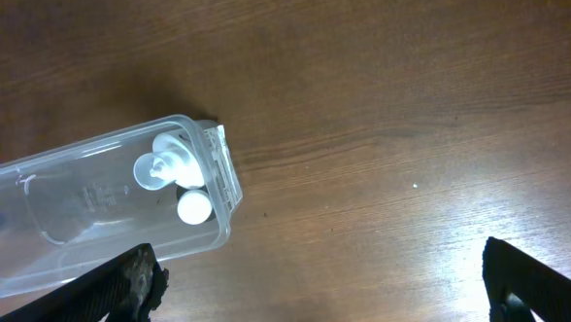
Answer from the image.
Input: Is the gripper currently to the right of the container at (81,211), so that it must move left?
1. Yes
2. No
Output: 1
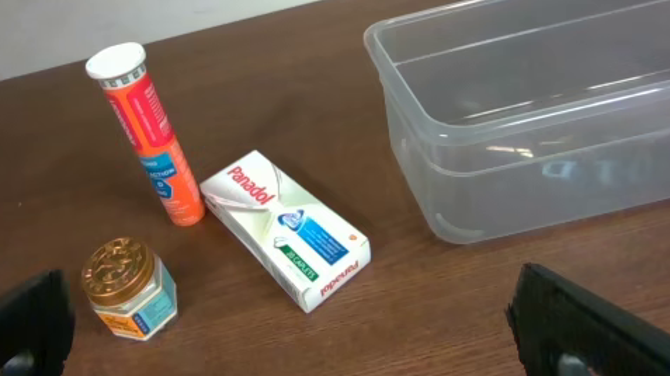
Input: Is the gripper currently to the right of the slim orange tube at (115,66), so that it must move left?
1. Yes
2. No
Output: 1
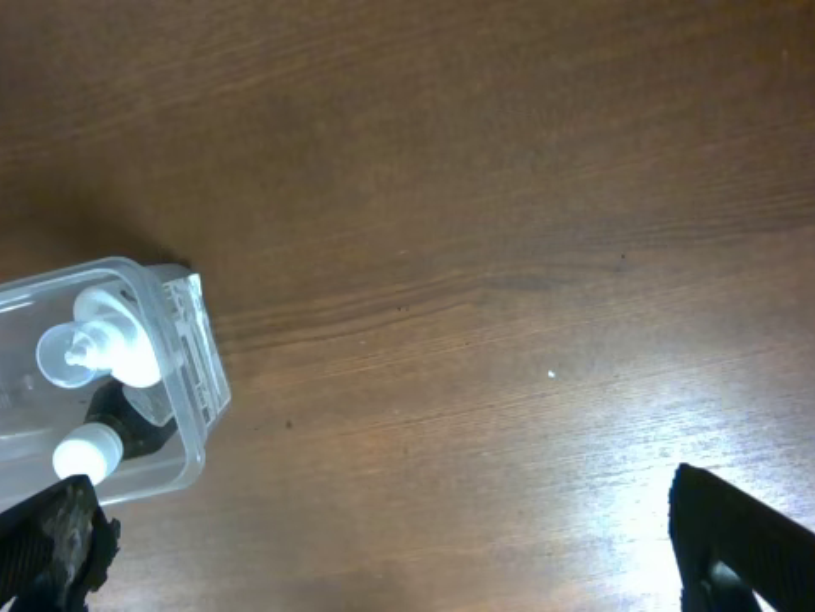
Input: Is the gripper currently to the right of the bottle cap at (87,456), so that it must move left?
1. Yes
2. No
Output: 1
